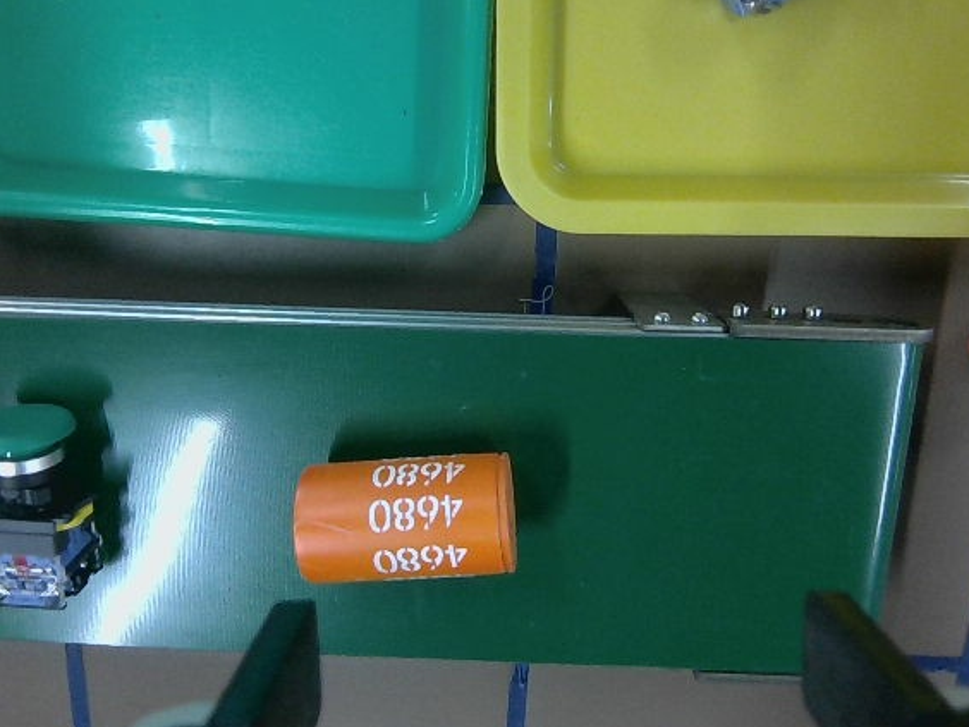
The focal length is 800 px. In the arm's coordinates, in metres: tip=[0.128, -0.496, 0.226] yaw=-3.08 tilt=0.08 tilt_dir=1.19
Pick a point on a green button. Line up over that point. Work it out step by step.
Green button: at (21, 430)
Spot straight below the gripper: (540, 399)
Gap right in the image ≈ -0.205 m
Gap up in the image ≈ -0.005 m
Image right, in the arm's axes = (cos(yaw), sin(yaw)) = (cos(-3.08), sin(-3.08)) = (-0.998, -0.062)
Image up, in the arm's axes = (-sin(yaw), cos(yaw)) = (0.062, -0.998)
Move = gap right · image right + gap up · image up = -0.205 · (-0.998, -0.062) + (-0.005) · (0.062, -0.998) = (0.204, 0.018) m
Target = tip + move = (0.128, -0.496) + (0.204, 0.018) = (0.332, -0.478) m
Length of the move = √(0.204² + 0.018²) = 0.205 m
Lined up before moving (within 0.02 m)? 0.205 ≥ 0.02, so no
